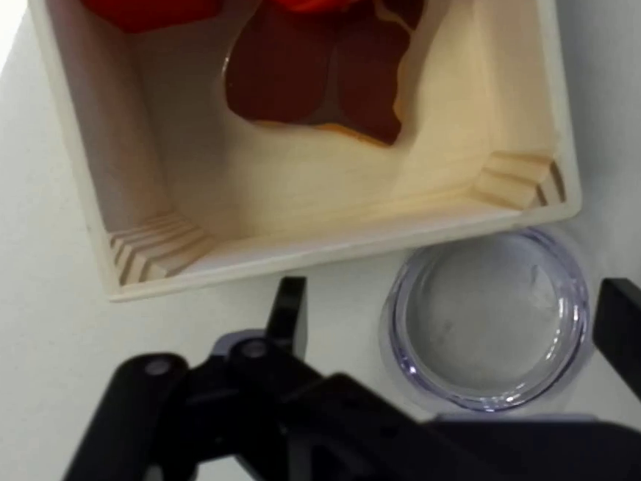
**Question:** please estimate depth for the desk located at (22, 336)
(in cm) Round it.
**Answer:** 22 cm

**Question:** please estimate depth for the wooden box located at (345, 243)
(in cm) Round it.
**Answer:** 15 cm

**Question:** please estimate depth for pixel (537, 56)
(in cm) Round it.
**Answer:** 14 cm

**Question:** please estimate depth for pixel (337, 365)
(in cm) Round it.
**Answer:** 22 cm

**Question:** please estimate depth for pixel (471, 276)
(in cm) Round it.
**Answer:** 21 cm

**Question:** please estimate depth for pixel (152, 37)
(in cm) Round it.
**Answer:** 20 cm

